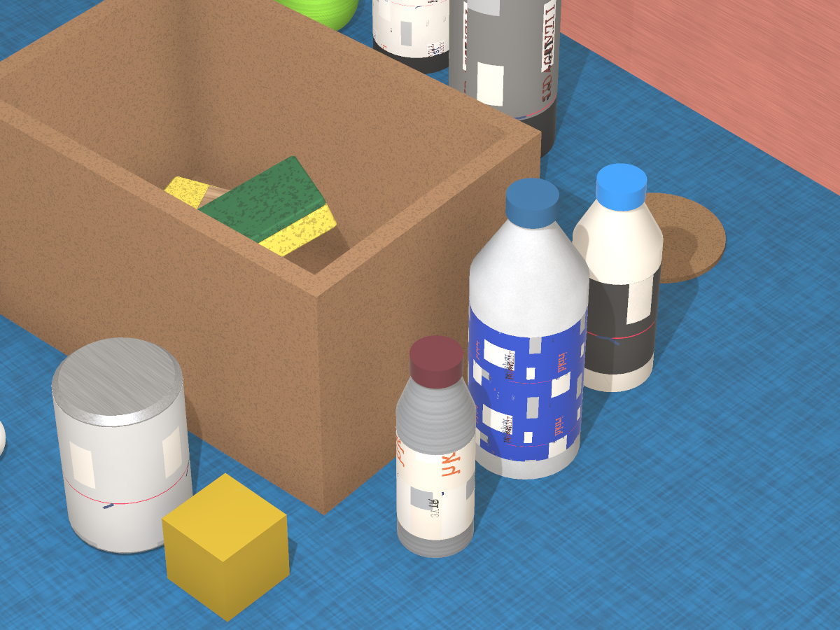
### what depth is the spot at x=374, y=475 at
Roughly 4.9 feet from the viewpoint.

### Camera distance of the bottle at pixel x=620, y=280?
4.9 feet from the camera.

### What depth would a depth sensor at the camera report for the can at pixel x=122, y=442?
Somewhere near 4.5 feet.

### Is the spot at x=161, y=339 less than 8 feet out from the lens? Return a boolean.
True

### What depth would a depth sensor at the camera report for the cube at pixel x=226, y=547?
Roughly 4.5 feet from the viewpoint.

### Guess how far the spot at x=607, y=405 is from the lens.
It's about 5.0 feet away.

### distance from camera to the spot at x=60, y=432?
It's about 4.6 feet away.

### What's the distance to the spot at x=234, y=450 from the camera position?
Approximately 4.9 feet.

